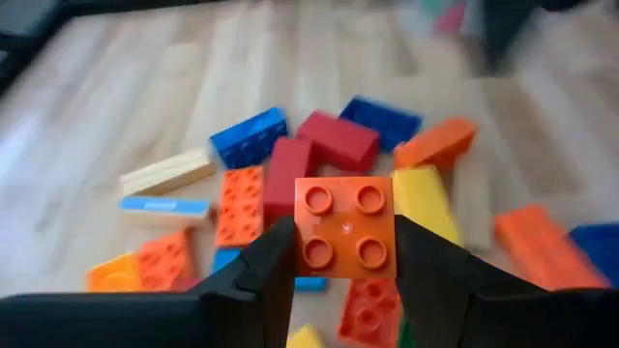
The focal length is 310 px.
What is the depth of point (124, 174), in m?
0.28
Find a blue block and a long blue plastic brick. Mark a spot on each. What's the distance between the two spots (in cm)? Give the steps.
Blue block: at (244, 143), depth ~ 25.4 cm
Long blue plastic brick: at (594, 237), depth ~ 18.9 cm
Difference in the image plane ~ 23.6 cm
Depth difference = 25.4 - 18.9 = 6.5 cm
Distance = sqrt(difference in the image plane**2 + depth difference**2) = sqrt(23.6**2 + 6.5**2) = 24.5 cm
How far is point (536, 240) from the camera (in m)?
0.19
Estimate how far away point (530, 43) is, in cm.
33.7
